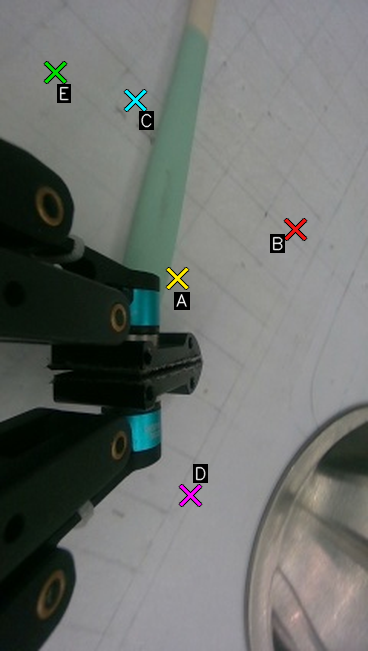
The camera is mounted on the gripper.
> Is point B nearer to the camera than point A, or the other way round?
Point A.
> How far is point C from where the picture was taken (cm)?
11.2cm.
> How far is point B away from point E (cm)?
10.4cm.
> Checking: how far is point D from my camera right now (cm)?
11.9cm.
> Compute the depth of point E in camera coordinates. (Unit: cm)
10.1cm.
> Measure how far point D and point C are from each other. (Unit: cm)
13.8cm.
